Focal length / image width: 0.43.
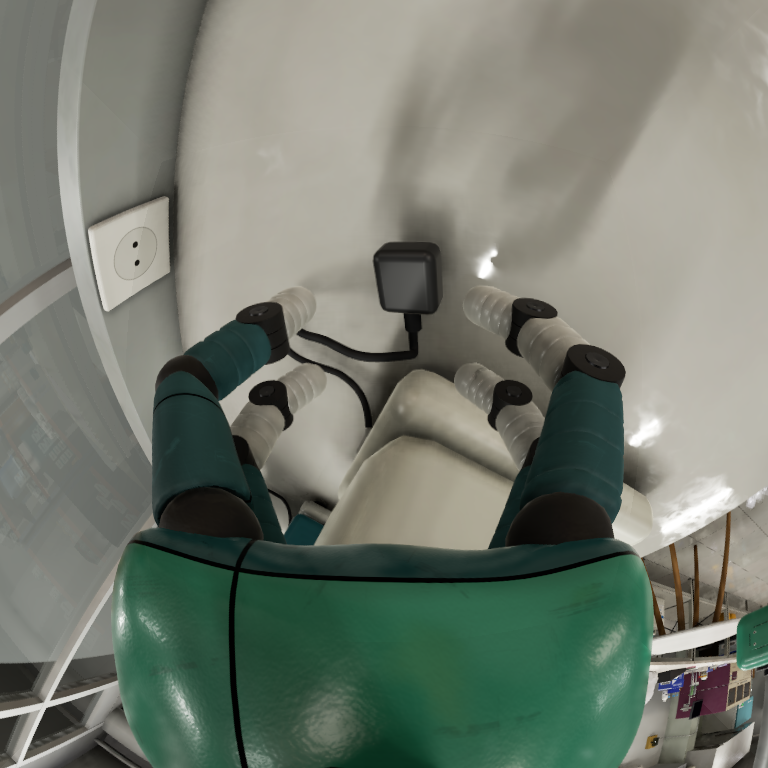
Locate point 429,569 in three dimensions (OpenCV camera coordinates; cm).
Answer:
(0.5, 2.1, 3.3)

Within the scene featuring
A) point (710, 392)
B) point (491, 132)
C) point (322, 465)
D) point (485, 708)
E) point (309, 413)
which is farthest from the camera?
point (322, 465)

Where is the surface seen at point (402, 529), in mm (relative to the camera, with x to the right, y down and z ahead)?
(10, 76, 161)

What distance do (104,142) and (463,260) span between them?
0.276 metres

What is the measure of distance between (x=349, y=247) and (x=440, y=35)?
0.157 metres

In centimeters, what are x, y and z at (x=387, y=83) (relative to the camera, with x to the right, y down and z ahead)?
(0.2, -17.5, 13.5)

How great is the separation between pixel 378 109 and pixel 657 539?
0.533 metres

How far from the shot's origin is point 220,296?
0.956 feet

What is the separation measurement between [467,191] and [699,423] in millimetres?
264

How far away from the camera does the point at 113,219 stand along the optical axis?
0.571ft

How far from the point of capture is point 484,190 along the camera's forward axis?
16.2 centimetres

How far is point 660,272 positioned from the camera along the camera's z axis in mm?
144

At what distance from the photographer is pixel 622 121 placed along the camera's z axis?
10.2 cm

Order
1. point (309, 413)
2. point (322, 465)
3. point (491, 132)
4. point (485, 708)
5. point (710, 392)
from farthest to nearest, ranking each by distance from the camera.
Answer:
1. point (322, 465)
2. point (309, 413)
3. point (710, 392)
4. point (491, 132)
5. point (485, 708)

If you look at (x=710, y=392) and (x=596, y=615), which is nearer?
(x=596, y=615)

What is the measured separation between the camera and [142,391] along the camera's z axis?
0.327 m

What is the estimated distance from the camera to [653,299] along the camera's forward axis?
0.156m

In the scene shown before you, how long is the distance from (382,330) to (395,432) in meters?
0.079

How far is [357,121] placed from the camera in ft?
0.512

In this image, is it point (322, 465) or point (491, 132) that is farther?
point (322, 465)

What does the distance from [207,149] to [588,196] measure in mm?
277

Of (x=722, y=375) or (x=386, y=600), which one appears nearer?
(x=386, y=600)

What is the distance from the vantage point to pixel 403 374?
0.273 m
